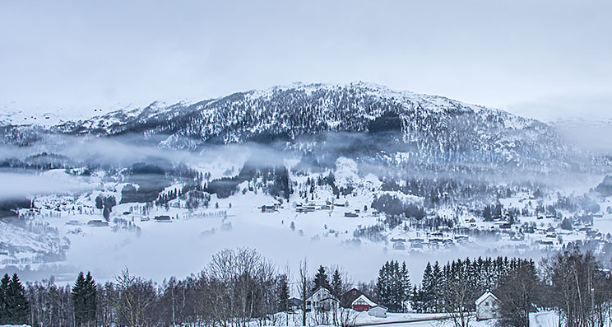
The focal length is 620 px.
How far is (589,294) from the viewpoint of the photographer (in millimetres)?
64746

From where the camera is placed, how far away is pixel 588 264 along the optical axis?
65.1m

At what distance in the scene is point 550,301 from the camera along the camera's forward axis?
74.3 meters

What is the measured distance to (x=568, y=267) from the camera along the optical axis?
6198 centimetres

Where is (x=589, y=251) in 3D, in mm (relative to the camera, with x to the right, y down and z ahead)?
(35299, 10943, 73127)

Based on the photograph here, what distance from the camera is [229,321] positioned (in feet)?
247

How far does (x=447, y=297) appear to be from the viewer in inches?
2893

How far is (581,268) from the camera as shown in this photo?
6576cm

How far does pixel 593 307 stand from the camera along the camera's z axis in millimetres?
63916

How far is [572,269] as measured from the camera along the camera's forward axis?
61133 mm

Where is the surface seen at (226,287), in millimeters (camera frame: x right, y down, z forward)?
(-9295, 14885, 75279)
